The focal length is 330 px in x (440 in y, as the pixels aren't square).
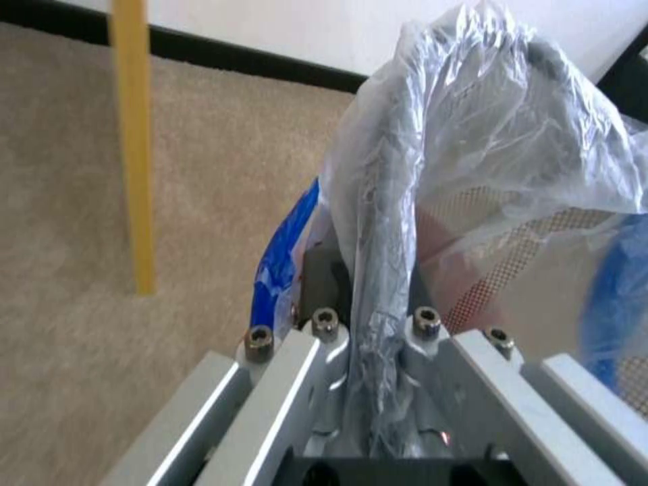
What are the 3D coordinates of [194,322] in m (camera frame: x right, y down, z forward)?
(-0.194, 0.090, 0.490)

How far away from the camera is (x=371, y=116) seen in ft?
0.38

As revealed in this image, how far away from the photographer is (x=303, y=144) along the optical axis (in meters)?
0.78

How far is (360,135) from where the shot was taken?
117 millimetres

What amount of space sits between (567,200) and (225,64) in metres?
0.78

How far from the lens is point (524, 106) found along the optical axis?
0.487 ft

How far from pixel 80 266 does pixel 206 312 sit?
0.18 m

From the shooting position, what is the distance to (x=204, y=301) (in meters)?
0.51

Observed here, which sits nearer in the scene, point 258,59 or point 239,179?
point 239,179

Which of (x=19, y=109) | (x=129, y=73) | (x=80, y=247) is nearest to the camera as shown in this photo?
(x=129, y=73)

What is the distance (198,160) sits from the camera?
25.23 inches

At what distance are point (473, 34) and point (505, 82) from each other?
0.080ft

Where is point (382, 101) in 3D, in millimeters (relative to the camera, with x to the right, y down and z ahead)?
(20, -36, 114)

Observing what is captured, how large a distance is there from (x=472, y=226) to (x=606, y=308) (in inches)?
3.21

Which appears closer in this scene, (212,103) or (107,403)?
(107,403)

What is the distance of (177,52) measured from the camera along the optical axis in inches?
28.85

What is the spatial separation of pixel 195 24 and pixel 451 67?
73.8 cm

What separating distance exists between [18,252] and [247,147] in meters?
0.40

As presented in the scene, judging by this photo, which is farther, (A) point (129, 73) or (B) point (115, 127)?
(B) point (115, 127)

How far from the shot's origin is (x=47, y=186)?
0.51 meters

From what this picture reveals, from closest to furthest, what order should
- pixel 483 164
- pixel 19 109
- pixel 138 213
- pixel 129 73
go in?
pixel 483 164 < pixel 129 73 < pixel 138 213 < pixel 19 109

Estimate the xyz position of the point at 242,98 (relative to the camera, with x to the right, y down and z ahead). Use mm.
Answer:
(-194, -256, 780)

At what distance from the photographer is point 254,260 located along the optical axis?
22.75 inches
